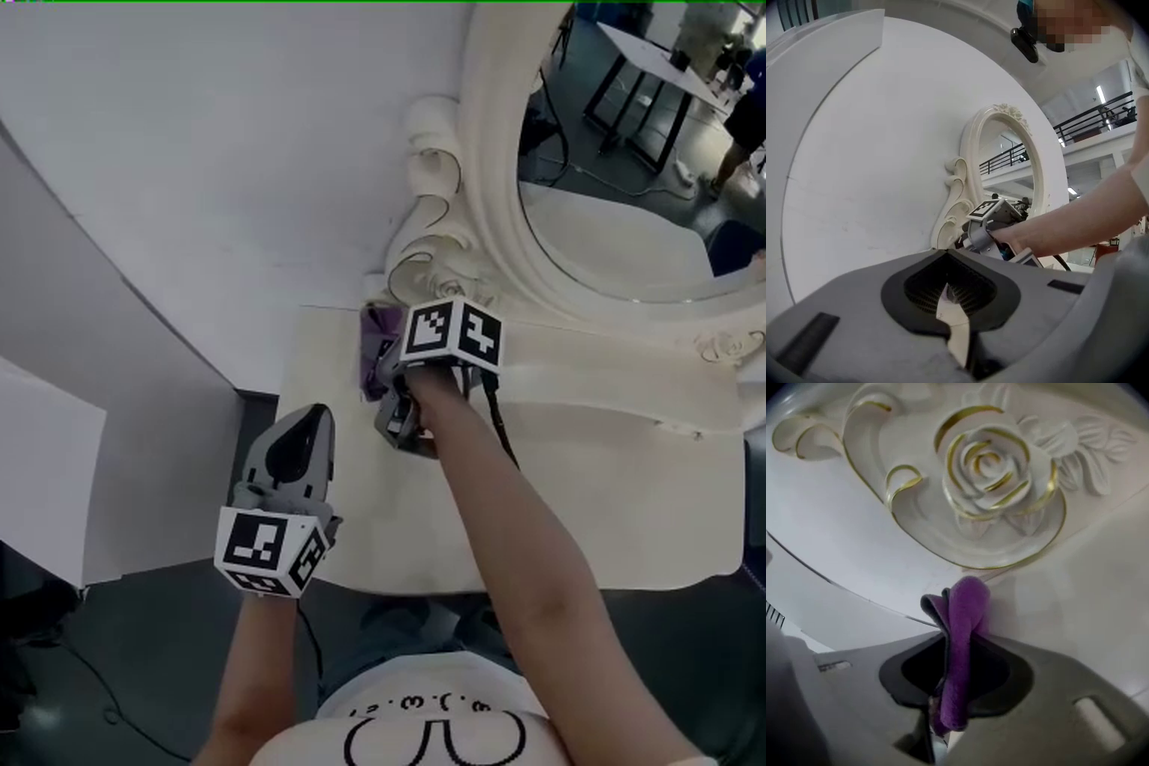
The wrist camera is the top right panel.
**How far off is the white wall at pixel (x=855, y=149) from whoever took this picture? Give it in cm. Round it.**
24 centimetres.

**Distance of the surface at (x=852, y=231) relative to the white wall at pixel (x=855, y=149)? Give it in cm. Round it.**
24 centimetres.

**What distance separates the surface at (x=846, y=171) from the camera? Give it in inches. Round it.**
9 inches.

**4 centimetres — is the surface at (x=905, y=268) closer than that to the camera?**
No.

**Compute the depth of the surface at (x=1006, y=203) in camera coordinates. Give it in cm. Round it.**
20 centimetres.

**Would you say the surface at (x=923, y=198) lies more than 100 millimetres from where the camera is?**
Yes.

